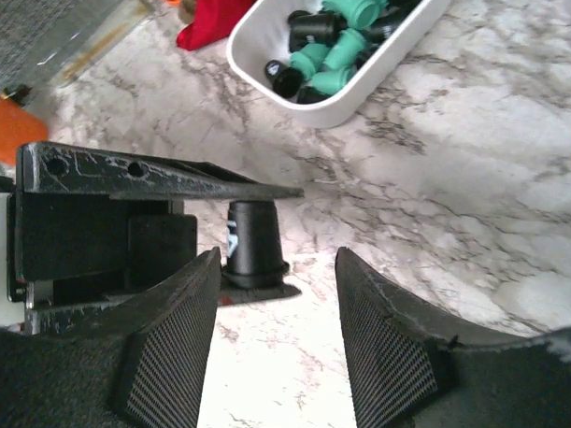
The depth of the black coffee capsule at (253, 236) is 18.0 cm.
The spot at (454, 273) appears at a camera distance of 32.3 cm.
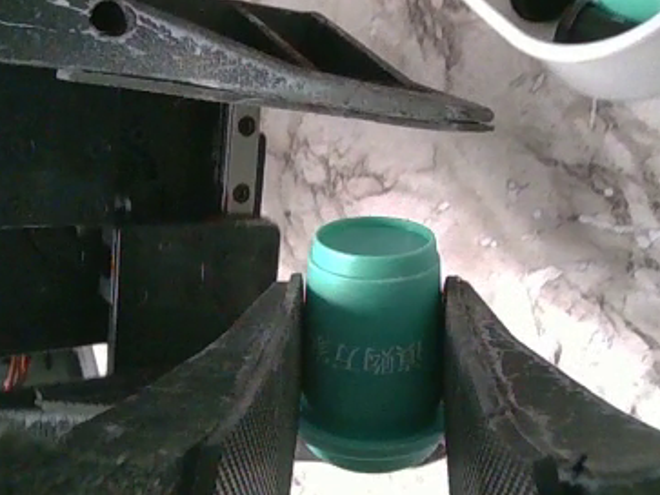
The depth of the teal capsule at (371, 339) is 12.9 cm.
The spot at (237, 22) appears at a camera distance of 18.1 cm.
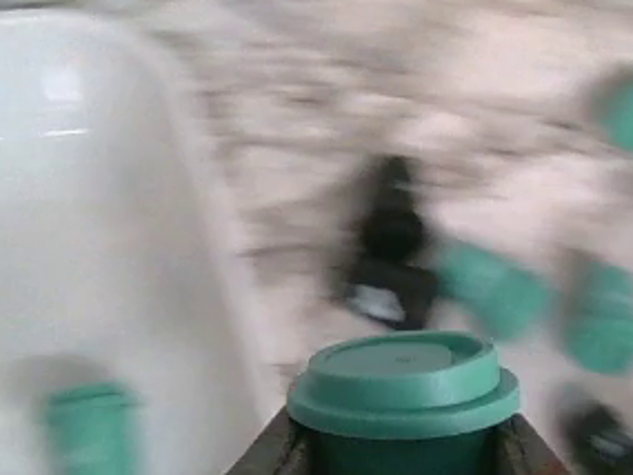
The depth of the spot at (545, 407) is 36.8 cm.
The spot at (78, 431) appears at a camera distance of 30.7 cm.
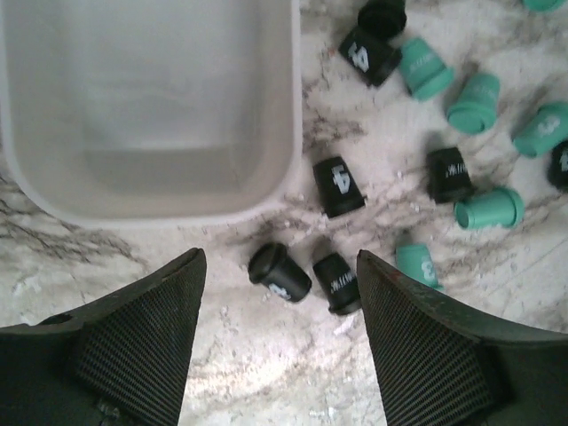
The depth of the white storage basket at (152, 98) is 25.2 cm.
The spot at (67, 329) appears at a camera distance of 6.4 cm.
